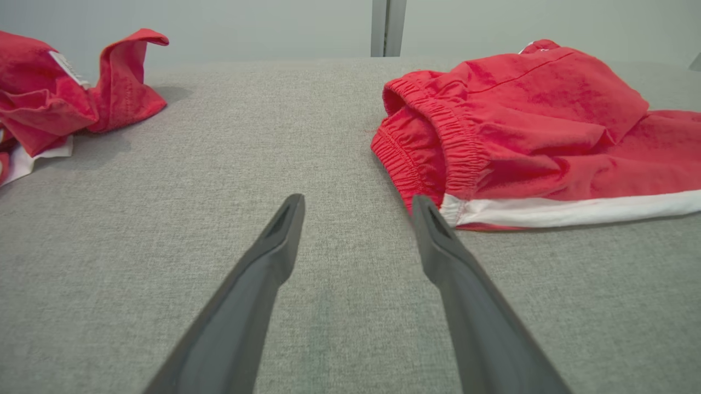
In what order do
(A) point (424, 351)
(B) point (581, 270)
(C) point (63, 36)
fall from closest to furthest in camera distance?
1. (A) point (424, 351)
2. (B) point (581, 270)
3. (C) point (63, 36)

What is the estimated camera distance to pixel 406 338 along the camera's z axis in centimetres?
12.8

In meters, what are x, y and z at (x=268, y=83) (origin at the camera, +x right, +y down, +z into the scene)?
(-0.094, -0.120, 0.303)

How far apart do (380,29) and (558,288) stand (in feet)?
2.129

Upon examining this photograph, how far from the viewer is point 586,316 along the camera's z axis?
133 millimetres

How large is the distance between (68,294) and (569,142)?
30.8 centimetres

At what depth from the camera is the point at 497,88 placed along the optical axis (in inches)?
8.66

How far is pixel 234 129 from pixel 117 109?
0.338 feet

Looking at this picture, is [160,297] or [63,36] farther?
[63,36]

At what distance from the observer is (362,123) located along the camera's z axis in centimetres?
23.8

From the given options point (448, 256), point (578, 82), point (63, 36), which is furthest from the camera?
point (63, 36)

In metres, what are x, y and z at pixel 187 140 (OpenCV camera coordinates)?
(-0.139, -0.041, 0.224)

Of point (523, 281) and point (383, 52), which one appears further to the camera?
point (383, 52)

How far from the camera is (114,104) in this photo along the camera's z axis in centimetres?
22.2

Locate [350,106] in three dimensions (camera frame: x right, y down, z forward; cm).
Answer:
(-0.1, -7.9, 25.8)

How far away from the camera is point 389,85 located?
0.205 metres

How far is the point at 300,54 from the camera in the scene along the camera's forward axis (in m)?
0.641

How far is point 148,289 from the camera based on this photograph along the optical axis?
5.56 inches

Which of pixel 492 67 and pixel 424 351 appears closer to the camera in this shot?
pixel 424 351

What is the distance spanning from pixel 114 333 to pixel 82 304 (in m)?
0.028

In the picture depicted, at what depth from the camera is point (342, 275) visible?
0.482 ft

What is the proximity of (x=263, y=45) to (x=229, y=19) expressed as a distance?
85 mm

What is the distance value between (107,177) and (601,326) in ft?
1.086
